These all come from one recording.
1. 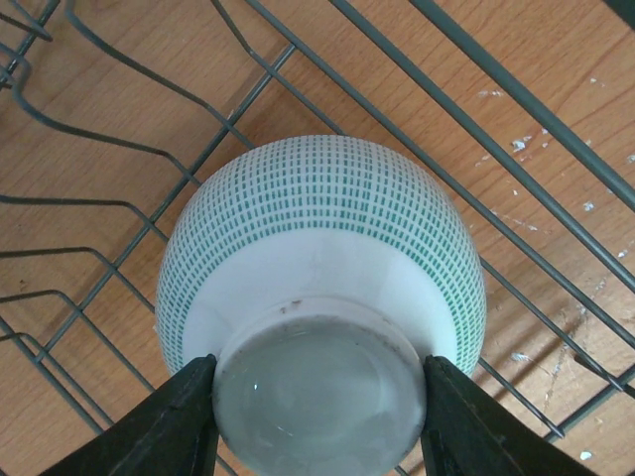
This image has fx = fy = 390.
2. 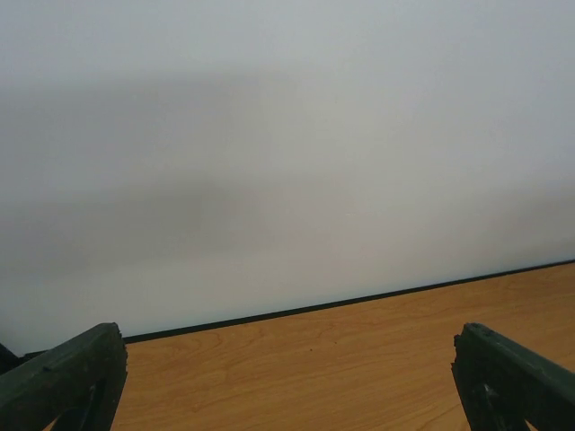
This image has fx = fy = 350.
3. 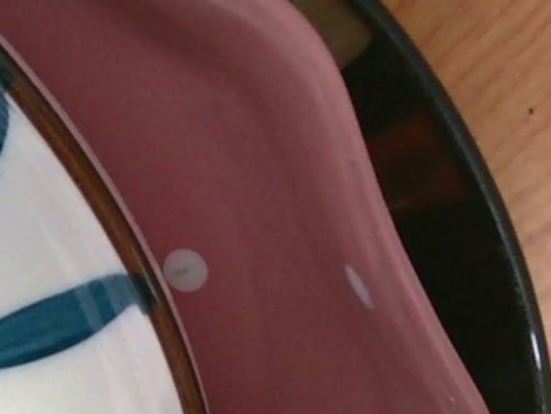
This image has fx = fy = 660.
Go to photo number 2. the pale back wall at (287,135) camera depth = 32.0 centimetres
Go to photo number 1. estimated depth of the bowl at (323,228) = 9.0 centimetres
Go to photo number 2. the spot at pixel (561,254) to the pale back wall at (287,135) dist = 57.4 centimetres
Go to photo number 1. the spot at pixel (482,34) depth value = 16.7 centimetres
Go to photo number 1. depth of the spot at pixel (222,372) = 8.2 centimetres
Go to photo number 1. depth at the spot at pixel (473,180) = 17.3 centimetres
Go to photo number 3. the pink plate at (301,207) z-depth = 10.4 centimetres
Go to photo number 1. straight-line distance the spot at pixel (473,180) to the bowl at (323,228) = 11.1 centimetres
